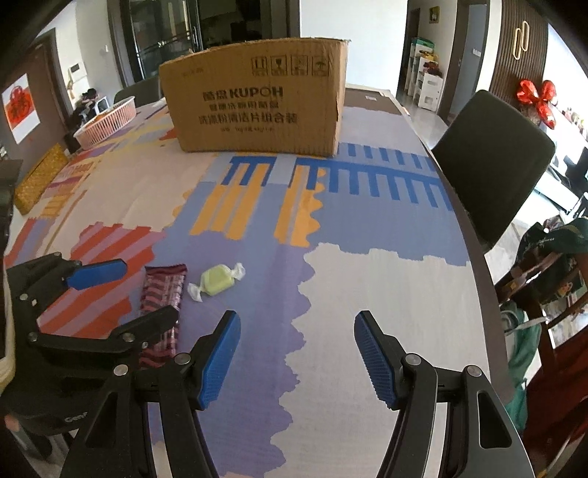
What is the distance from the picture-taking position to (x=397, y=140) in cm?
30.5

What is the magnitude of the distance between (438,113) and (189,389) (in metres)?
3.828

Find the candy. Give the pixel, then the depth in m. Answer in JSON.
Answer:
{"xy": [218, 280], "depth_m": 0.164}

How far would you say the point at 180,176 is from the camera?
26.1cm

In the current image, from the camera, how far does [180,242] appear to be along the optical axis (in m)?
0.198

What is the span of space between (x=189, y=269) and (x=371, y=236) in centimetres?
16.3

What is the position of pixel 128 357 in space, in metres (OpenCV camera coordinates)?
(-0.084, 0.052, 0.080)

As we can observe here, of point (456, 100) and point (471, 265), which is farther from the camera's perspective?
point (456, 100)

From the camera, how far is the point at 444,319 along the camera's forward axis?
14.8 centimetres

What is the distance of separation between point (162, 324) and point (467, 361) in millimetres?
222

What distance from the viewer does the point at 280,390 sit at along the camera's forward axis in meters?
0.127

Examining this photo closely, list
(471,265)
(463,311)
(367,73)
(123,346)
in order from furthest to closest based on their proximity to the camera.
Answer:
1. (367,73)
2. (471,265)
3. (463,311)
4. (123,346)

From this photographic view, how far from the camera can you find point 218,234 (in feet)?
0.659

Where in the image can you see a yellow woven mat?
(39, 180)

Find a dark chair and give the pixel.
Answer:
[493,162]

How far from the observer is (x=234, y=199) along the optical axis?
0.228 metres

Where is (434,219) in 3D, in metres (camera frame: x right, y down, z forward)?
(0.145, -0.036, 0.208)

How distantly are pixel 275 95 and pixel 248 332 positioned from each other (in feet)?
0.773

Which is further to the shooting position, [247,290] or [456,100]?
[456,100]

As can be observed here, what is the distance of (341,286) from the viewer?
0.556 feet

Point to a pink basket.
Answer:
[107, 123]

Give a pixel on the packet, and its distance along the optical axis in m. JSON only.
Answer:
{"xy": [164, 291], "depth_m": 0.160}
